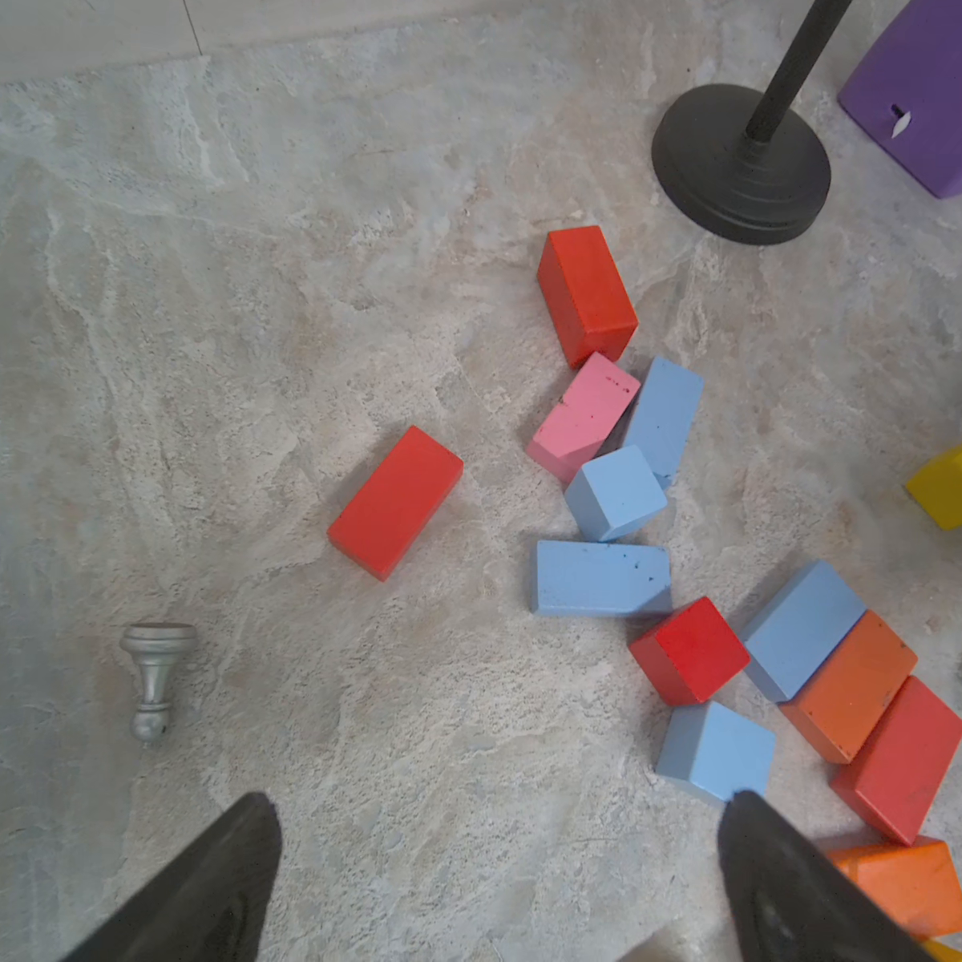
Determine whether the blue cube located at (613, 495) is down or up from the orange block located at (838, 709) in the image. up
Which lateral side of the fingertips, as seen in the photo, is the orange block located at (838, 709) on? right
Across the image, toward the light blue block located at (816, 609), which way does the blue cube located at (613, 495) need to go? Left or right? right
